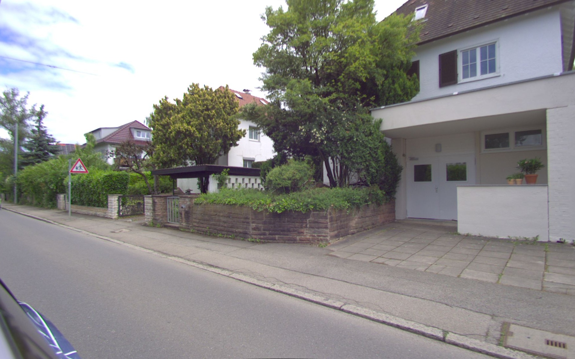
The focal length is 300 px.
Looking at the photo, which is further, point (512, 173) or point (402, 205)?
point (402, 205)

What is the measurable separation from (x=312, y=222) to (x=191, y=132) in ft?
38.6

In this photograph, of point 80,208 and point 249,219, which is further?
point 80,208

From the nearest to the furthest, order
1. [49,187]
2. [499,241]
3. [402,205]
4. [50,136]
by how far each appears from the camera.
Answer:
1. [499,241]
2. [402,205]
3. [49,187]
4. [50,136]

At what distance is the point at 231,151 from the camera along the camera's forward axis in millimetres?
21785

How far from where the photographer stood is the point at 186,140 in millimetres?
16975

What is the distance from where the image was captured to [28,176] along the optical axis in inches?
1007

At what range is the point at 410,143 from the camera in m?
10.7

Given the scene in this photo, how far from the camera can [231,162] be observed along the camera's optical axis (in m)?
21.7

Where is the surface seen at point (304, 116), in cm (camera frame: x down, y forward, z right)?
(-194, 957, 68)

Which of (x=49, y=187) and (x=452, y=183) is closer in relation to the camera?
(x=452, y=183)

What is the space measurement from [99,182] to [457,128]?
15.8 m

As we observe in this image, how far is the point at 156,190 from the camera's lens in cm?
2163

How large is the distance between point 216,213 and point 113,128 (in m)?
41.0

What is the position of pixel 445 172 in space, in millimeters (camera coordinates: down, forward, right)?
(-190, 9990, 5437)

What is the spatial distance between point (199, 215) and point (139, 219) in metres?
6.23

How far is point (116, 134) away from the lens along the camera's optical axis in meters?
39.3

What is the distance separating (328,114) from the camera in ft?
29.6

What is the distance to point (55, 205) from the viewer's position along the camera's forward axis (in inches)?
884

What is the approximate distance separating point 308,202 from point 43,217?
17361 millimetres

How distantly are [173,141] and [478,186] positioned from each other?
1514cm

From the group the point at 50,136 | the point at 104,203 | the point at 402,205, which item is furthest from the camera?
the point at 50,136

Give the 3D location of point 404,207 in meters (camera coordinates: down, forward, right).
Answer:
(0.99, 10.48, 4.26)
